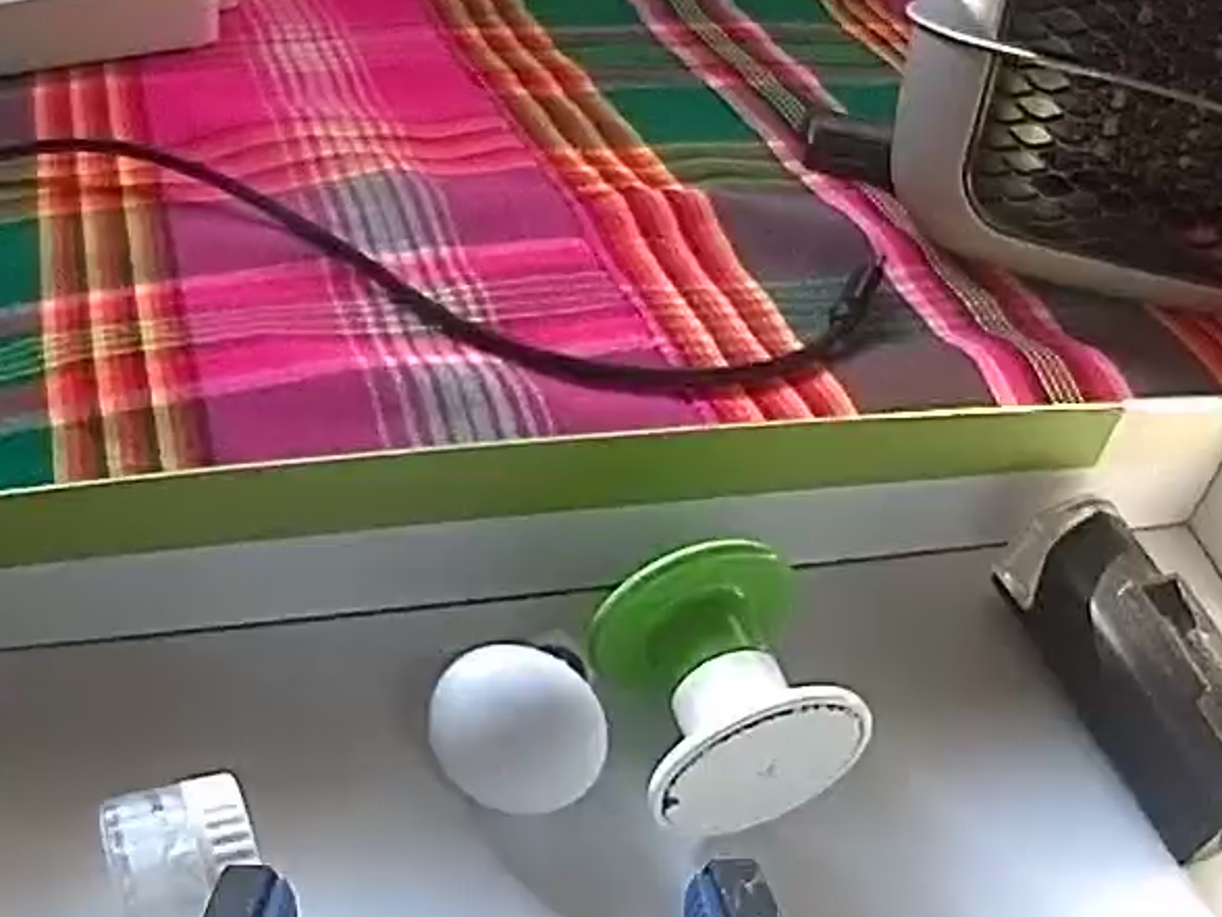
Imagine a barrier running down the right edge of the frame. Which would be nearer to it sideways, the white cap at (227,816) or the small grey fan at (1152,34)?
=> the small grey fan
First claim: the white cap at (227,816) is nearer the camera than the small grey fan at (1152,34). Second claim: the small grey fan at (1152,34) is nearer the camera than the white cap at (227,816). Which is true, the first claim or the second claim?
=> the first claim
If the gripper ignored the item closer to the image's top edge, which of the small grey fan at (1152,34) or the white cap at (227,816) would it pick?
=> the white cap
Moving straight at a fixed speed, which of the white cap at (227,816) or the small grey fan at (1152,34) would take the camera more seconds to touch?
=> the small grey fan
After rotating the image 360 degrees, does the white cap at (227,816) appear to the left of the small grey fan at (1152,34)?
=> yes
